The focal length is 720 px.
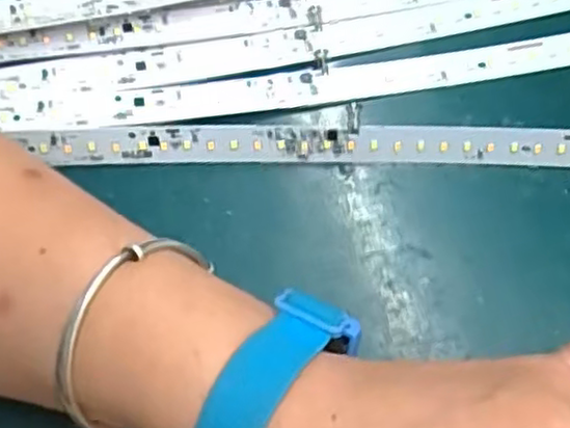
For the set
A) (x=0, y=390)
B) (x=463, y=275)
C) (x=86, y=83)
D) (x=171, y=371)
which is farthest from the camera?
(x=86, y=83)

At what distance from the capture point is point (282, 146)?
1.020 feet

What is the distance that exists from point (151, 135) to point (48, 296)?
106 millimetres

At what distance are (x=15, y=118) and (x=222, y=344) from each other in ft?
0.530

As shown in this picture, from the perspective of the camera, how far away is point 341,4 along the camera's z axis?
35.3cm

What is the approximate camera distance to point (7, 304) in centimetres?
22.1

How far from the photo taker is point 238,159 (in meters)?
0.315

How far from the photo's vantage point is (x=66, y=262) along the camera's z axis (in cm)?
22.3

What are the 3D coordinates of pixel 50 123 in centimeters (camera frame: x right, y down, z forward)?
(-10.0, -3.9, 30.9)

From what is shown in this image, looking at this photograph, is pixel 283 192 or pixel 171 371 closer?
pixel 171 371

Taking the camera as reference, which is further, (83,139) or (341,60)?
(341,60)

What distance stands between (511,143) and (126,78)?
173mm

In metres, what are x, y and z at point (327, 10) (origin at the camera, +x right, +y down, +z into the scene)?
(0.021, -0.099, 0.350)

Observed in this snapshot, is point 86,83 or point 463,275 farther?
point 86,83

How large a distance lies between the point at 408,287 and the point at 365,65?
0.115m

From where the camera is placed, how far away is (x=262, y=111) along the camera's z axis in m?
0.324

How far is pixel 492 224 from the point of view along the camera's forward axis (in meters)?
0.298

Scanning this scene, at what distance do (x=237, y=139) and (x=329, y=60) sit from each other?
6.6cm

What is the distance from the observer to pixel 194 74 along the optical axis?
1.082 feet

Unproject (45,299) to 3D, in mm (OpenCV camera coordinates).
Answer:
(-73, 26, 219)

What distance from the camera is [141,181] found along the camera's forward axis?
1.035 ft

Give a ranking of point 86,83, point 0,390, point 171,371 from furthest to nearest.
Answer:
1. point 86,83
2. point 0,390
3. point 171,371

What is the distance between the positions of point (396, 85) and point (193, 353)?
18.4cm
